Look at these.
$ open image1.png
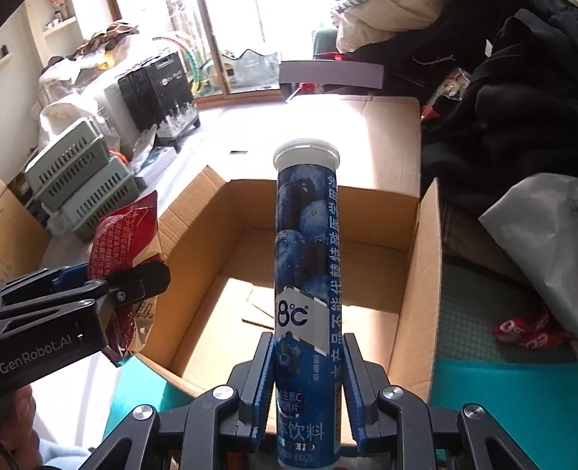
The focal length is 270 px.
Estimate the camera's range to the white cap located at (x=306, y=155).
4.5 inches.
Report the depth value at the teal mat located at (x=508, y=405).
6.4 inches.
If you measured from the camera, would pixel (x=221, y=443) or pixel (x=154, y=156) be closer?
Pixel (x=221, y=443).
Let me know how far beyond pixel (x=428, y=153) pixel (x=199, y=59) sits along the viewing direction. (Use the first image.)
75.2 inches.
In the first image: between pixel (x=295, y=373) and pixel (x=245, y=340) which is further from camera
Pixel (x=245, y=340).
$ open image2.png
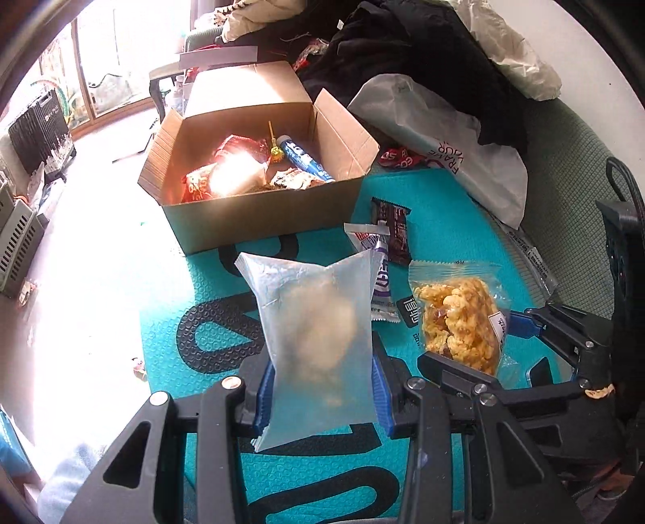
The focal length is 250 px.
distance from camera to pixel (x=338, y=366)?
3.8 inches.
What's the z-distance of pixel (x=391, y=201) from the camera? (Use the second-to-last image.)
10.9 inches.
